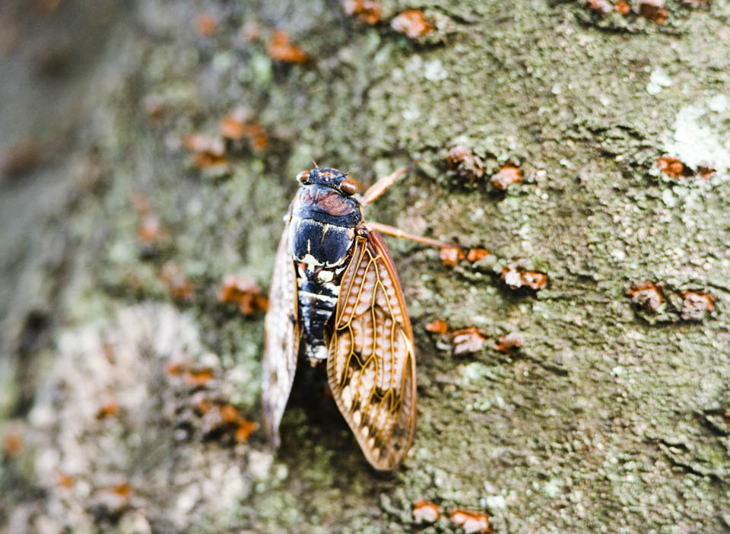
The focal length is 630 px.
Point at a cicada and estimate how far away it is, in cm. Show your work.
Position in the image: (342, 316)
Endpoints: (317, 167), (376, 468)
Apparent span = √((376 − 317)² + (468 − 167)²) = 307 px
Actual span ≈ 5.6 cm
Distance from the camera = focal length × actual span ÷ apparent span = 630 × 5.6 ÷ 307 = 11.5 cm
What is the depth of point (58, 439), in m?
0.129
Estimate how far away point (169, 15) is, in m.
0.143
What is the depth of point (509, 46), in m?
0.110
